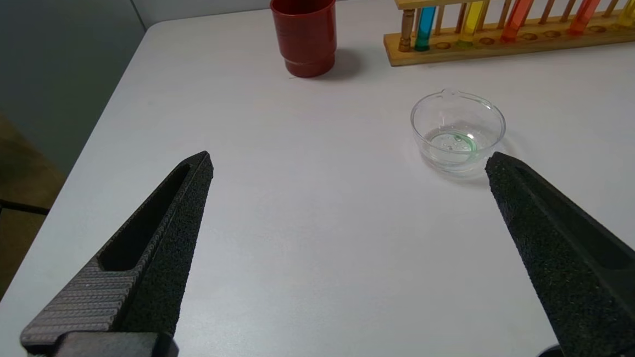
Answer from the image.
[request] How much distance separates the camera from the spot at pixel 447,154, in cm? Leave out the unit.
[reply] 33.1
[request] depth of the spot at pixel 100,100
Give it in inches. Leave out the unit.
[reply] 30.7
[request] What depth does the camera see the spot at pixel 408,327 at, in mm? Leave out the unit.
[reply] 265
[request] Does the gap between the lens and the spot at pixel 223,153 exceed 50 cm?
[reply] No
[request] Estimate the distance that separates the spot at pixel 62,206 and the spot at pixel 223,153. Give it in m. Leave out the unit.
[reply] 0.173
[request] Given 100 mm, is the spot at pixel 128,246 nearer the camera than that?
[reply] Yes
